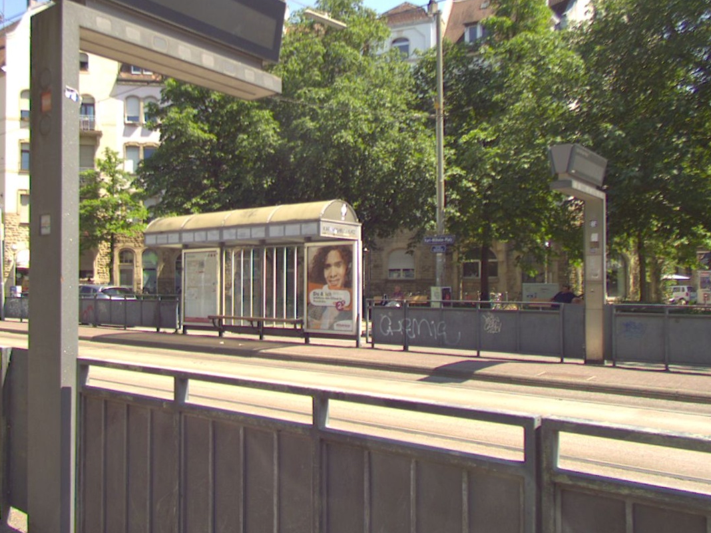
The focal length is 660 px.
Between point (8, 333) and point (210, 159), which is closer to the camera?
point (8, 333)

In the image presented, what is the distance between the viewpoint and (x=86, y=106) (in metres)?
3.13

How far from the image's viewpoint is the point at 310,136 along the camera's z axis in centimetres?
2512

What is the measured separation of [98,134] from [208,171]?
17.2m

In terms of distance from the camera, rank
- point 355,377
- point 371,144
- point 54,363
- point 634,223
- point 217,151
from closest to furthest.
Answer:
point 355,377 → point 54,363 → point 634,223 → point 371,144 → point 217,151

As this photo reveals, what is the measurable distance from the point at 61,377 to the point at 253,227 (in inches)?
198

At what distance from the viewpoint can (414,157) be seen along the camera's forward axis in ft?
80.5

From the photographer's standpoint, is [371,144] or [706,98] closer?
[706,98]

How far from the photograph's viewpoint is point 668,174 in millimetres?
17517

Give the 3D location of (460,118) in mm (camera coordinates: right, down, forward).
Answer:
(4052, -5715, 27515)

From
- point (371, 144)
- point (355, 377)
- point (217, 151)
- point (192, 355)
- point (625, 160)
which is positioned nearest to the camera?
point (355, 377)

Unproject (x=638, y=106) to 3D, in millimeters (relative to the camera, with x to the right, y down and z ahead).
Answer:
(7566, -4246, 19725)

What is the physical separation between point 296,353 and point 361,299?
1.89 meters

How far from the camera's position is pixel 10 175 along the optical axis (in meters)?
40.7

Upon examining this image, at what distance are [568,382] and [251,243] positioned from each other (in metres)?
7.96

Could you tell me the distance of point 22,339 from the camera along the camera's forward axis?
1668 centimetres

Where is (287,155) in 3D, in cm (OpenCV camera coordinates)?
(-272, -423, 2595)

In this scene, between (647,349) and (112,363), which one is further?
(112,363)

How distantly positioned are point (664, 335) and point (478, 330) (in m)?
2.81

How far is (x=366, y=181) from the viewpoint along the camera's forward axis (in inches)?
927

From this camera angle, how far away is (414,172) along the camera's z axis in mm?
24218

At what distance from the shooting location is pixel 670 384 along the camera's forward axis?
911 centimetres

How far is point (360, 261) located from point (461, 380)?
13.2 ft
